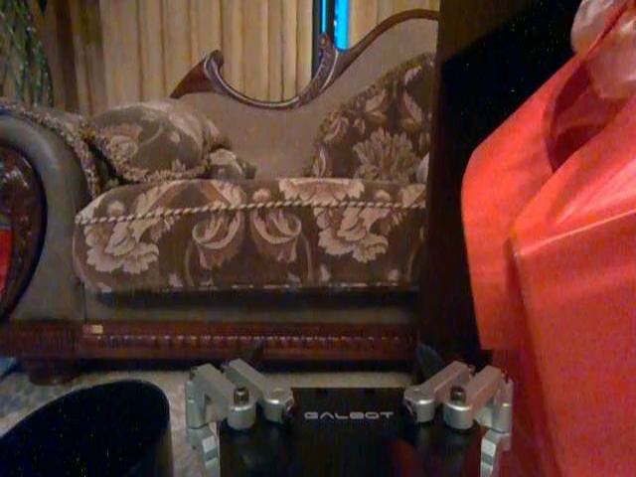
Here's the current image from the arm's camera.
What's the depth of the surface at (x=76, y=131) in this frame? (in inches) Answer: The distance from the camera to the surface at (x=76, y=131) is 35.3 inches.
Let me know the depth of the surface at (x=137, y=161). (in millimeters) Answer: Looking through the camera, the surface at (x=137, y=161) is about 924 millimeters away.
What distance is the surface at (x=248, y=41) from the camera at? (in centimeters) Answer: The surface at (x=248, y=41) is at a depth of 218.1 centimeters.
